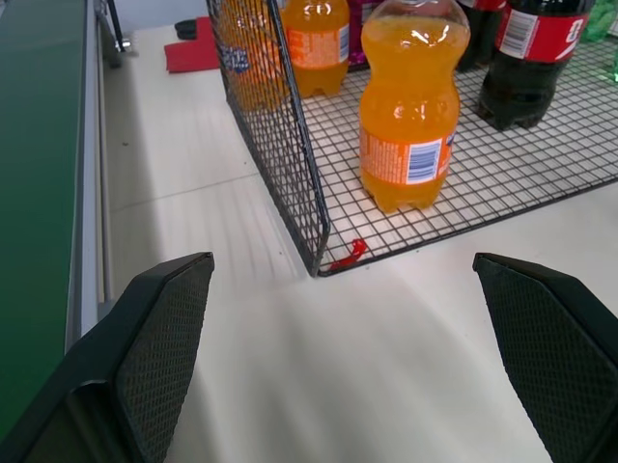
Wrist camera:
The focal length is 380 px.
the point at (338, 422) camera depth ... 7 in.
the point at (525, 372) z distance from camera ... 3 in.
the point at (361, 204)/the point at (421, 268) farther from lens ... The point at (361, 204).
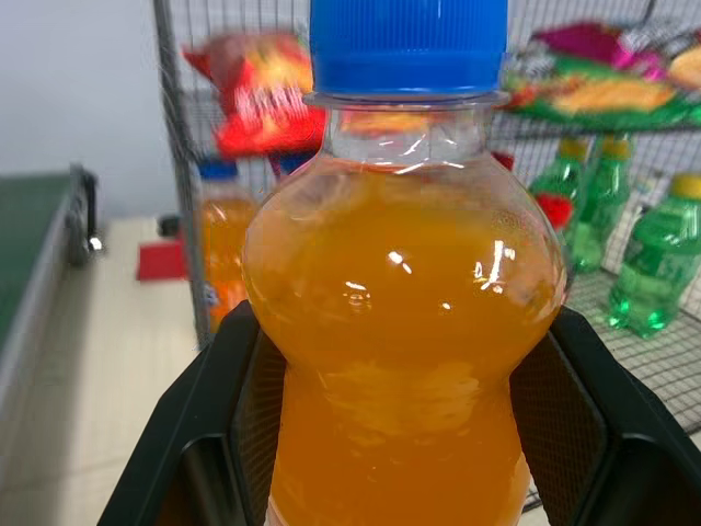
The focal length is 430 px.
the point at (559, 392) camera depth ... 3 in.
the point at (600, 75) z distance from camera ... 12 in.
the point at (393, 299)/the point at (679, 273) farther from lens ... The point at (679, 273).
